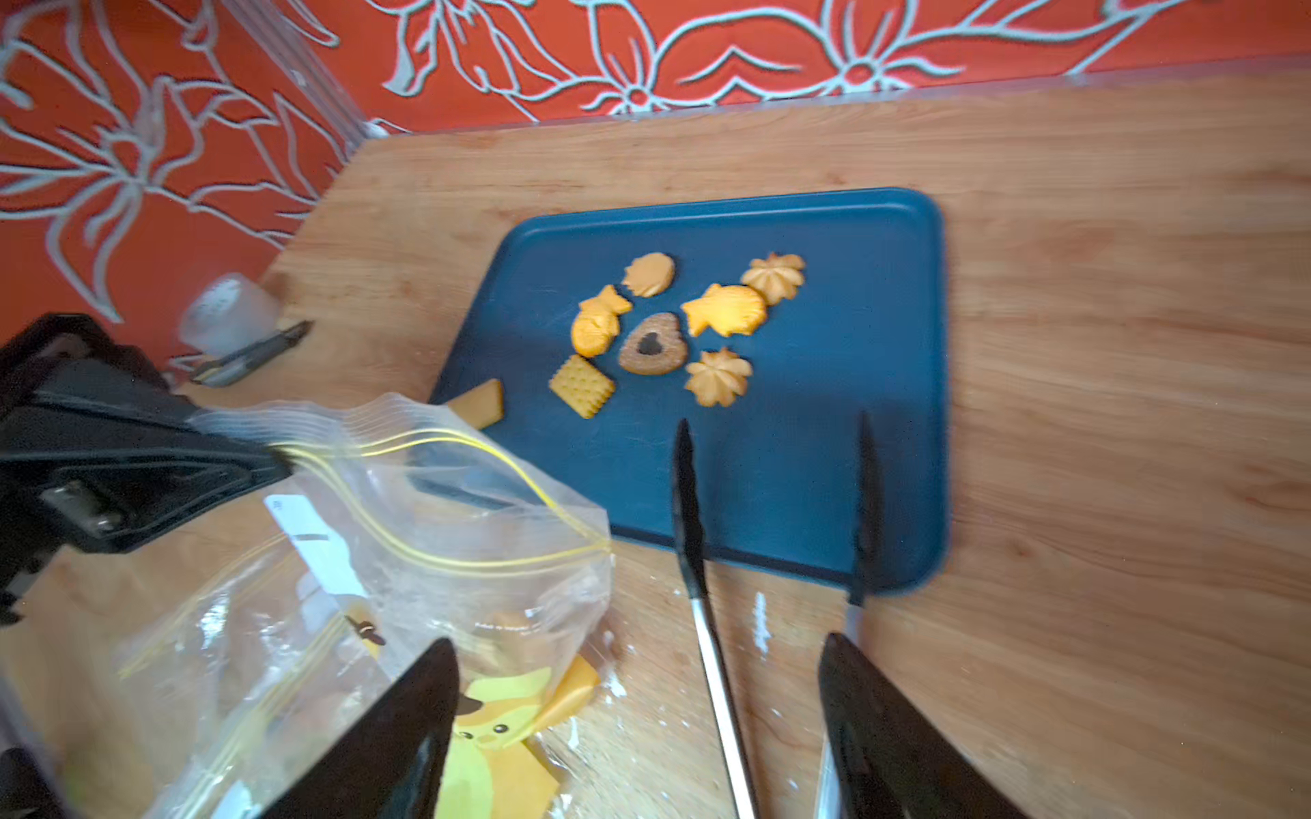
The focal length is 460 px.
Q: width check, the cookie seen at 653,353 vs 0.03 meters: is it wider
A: yep
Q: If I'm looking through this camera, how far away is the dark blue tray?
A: 0.305 meters
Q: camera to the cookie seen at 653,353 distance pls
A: 0.343 meters
